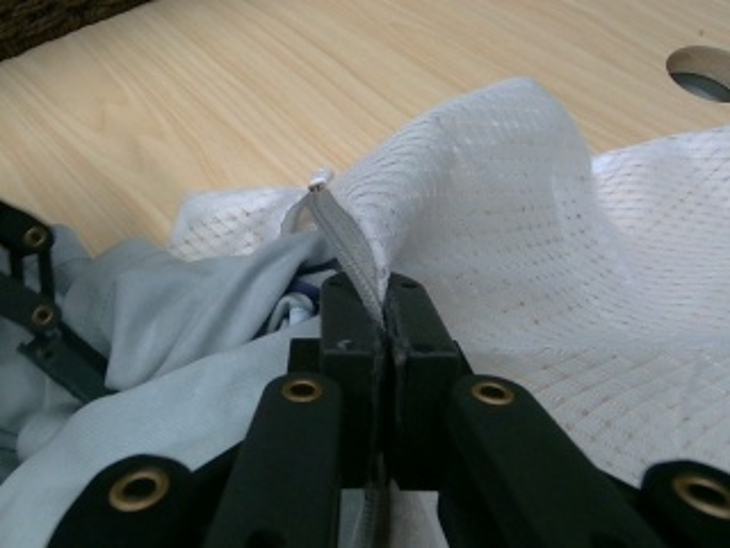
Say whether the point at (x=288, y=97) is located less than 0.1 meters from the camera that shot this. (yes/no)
no
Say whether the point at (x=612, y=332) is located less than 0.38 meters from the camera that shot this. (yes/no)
yes
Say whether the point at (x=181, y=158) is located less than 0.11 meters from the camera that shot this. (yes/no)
no
